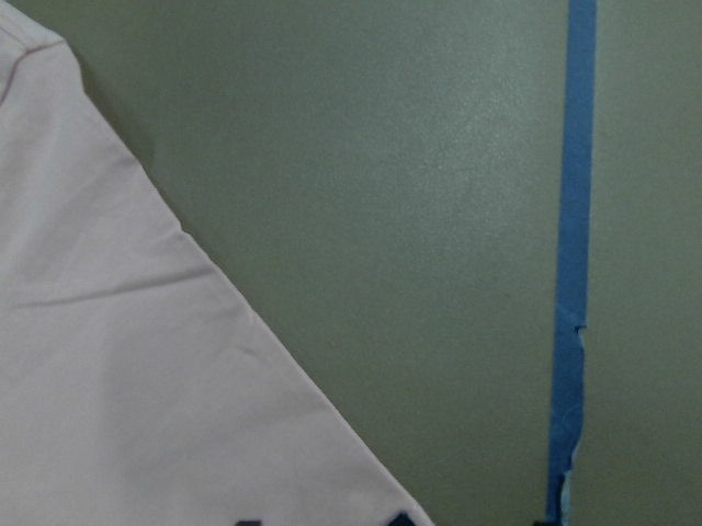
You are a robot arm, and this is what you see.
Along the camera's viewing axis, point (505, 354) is 16.1 centimeters out.
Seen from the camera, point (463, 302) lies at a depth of 16.4 centimeters.
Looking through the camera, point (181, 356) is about 16.2 centimeters away.
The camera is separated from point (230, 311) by 16.5 centimeters.
